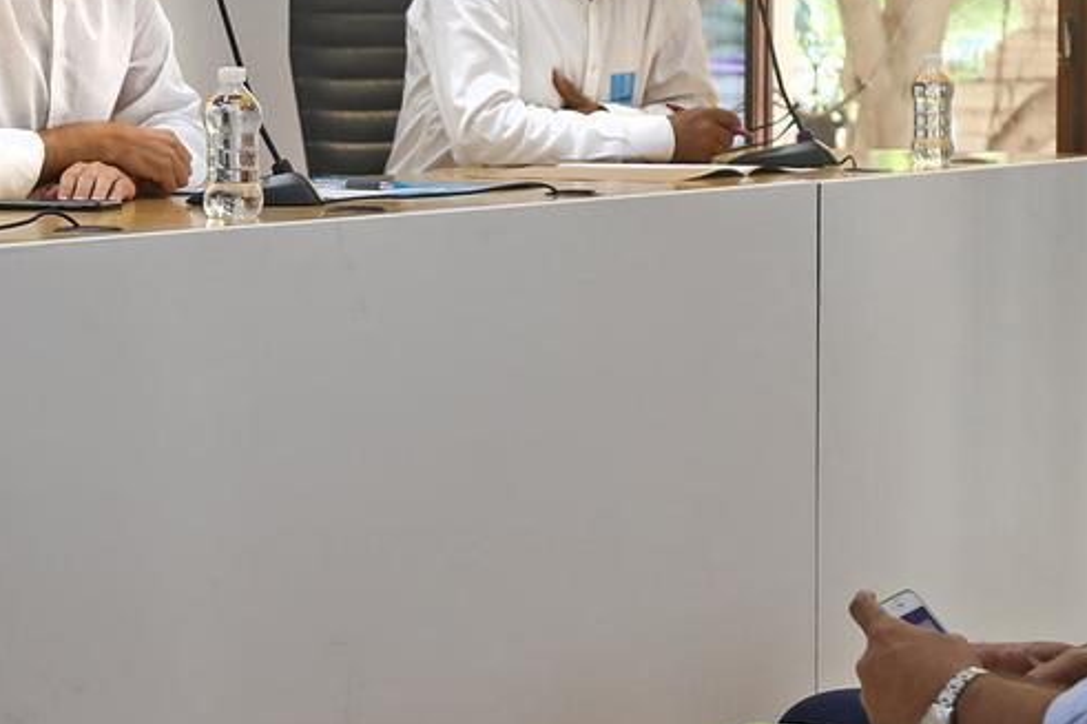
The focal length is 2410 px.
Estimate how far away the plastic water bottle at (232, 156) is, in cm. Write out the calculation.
Edges: (232, 66), (232, 225)
True span ≈ 14.3 cm
Span in pixels = 225 − 66 = 159 px
Depth = focal length × true span ÷ span in pixels = 2410 × 14.3 ÷ 159 = 216.7 cm
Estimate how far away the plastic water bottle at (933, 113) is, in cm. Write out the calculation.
Edges: (933, 57), (933, 168)
True span ≈ 14.8 cm
Span in pixels = 168 − 57 = 111 px
Depth = focal length × true span ÷ span in pixels = 2410 × 14.8 ÷ 111 = 321.3 cm
